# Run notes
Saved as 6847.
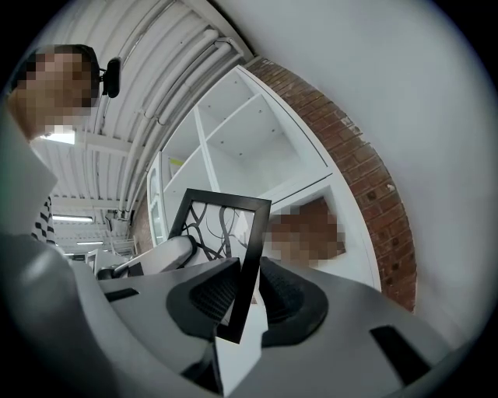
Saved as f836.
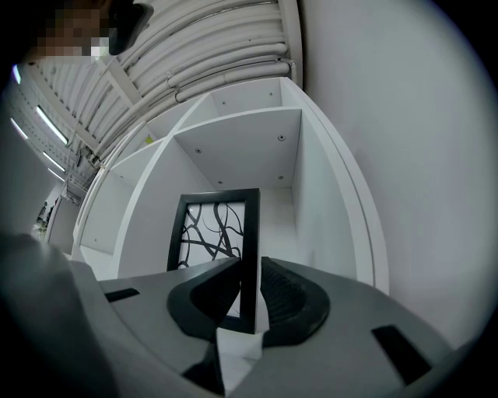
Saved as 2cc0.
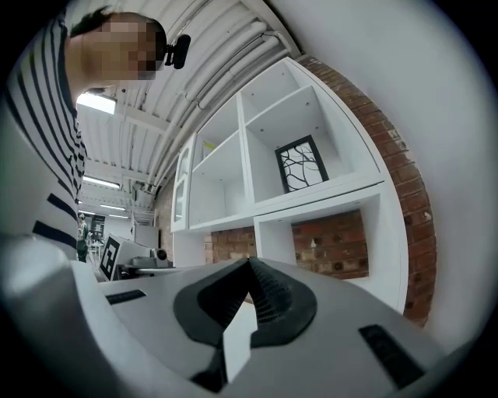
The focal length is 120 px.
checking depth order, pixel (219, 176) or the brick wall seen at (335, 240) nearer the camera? The brick wall seen at (335, 240).
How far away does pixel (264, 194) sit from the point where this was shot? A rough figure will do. 35cm.
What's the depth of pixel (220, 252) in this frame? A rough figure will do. 81cm.
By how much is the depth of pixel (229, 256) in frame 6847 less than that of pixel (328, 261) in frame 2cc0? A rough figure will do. 29cm.
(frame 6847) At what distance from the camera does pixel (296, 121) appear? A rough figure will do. 24cm.
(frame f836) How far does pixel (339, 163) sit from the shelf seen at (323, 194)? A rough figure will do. 4cm.
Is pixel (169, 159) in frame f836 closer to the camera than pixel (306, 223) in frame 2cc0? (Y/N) Y.
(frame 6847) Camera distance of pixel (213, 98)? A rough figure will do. 48cm.
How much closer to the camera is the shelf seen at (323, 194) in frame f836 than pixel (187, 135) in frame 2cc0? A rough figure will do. 133cm.
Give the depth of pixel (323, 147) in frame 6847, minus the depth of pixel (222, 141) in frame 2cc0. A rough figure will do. -60cm.
